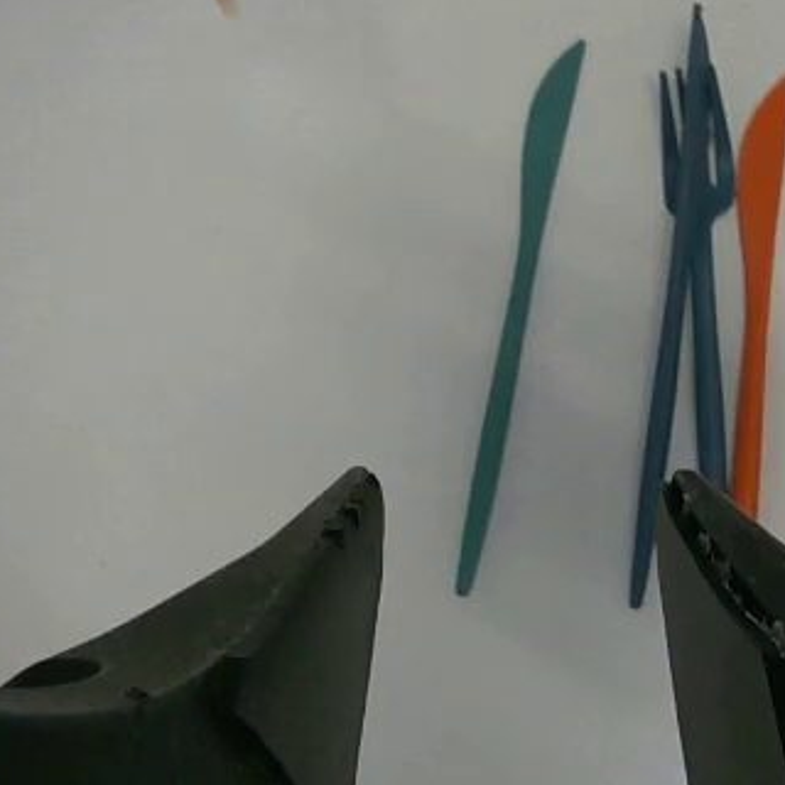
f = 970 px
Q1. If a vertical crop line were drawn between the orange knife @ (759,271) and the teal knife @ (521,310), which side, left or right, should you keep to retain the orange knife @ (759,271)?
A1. Right.

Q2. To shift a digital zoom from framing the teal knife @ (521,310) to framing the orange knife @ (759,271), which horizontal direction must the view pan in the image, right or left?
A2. Right.

